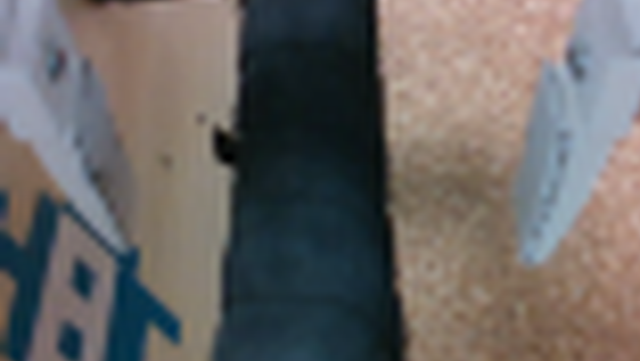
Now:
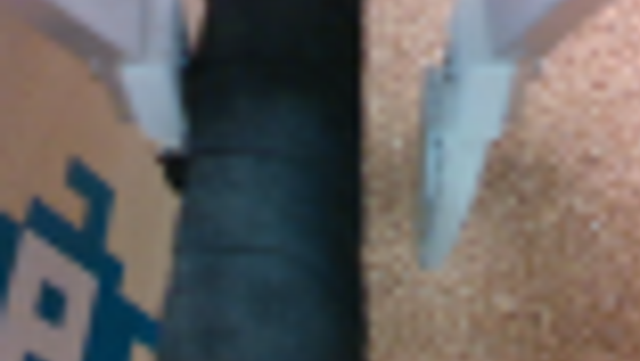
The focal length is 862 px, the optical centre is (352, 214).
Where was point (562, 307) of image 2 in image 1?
[534, 301]
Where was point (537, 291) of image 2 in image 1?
[511, 287]
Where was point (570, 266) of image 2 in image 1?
[540, 264]
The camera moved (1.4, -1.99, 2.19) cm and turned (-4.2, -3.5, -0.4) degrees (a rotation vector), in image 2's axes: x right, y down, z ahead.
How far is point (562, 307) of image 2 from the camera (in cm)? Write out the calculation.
In image 1: (534, 301)
Lens distortion: small
Corrected for the turn = (534, 301) rotated by (4.2, 3.5, 0.4) degrees = (588, 240)
Disparity in y = 240 - 307 = -67 px
Pixels from centre = 240 - 214 = 26 px
Depth = (focal length × move down - pixels from centre × move ahead) / disparity = (862 × (-1.99) - 26 × 2.19) / (-67) = (-1715.38 - 56.94) / (-67) = -1772.32 / (-67) = 26.5 cm
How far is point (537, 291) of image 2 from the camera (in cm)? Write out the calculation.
In image 1: (511, 287)
Lens distortion: small
Corrected for the turn = (511, 287) rotated by (4.2, 3.5, 0.4) degrees = (565, 225)
Disparity in y = 225 - 291 = -66 px
Pixels from centre = 225 - 214 = 11 px
Depth = (focal length × move down - pixels from centre × move ahead) / disparity = (862 × (-1.99) - 11 × 2.19) / (-66) = (-1715.38 - 24.09) / (-66) = -1739.47 / (-66) = 26.4 cm
